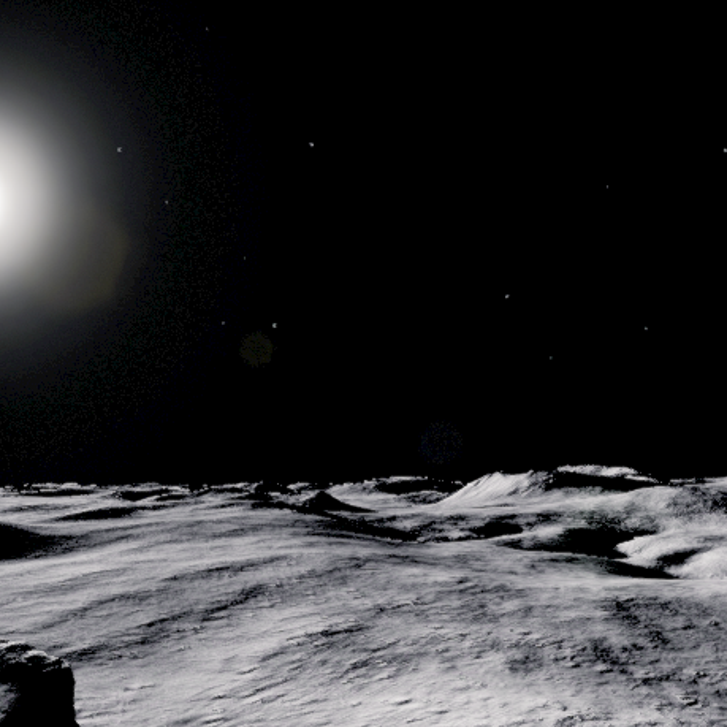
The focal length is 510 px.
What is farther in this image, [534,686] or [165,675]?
[165,675]

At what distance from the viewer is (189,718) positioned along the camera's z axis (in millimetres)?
31019

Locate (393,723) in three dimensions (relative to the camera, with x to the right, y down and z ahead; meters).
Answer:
(1.56, 20.09, 26.90)

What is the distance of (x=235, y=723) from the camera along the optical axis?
29481 mm

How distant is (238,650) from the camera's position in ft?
146

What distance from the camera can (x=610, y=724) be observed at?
2589 centimetres

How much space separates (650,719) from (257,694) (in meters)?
24.6

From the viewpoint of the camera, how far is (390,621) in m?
50.1

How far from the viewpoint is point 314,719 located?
94.1 feet

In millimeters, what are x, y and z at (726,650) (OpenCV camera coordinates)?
(29717, 24100, 42235)

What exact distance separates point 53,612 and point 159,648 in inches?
901

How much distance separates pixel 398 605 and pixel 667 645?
25.6 meters

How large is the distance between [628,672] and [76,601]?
210 feet

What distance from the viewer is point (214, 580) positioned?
234 feet

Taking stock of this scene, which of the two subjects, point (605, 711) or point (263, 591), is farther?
point (263, 591)

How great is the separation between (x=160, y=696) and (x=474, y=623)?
2911 centimetres

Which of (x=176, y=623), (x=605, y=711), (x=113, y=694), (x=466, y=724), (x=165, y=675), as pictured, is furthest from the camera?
(x=176, y=623)

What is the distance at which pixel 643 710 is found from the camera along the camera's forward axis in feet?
95.5

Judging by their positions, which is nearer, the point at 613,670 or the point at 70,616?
the point at 613,670

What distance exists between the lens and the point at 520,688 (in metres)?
32.4

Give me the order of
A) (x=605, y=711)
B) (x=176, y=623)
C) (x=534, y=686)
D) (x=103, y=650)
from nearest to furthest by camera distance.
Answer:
(x=605, y=711), (x=534, y=686), (x=103, y=650), (x=176, y=623)

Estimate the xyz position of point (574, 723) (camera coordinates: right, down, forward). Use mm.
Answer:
(10867, 18994, 25969)

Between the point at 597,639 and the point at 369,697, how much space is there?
77.2 ft
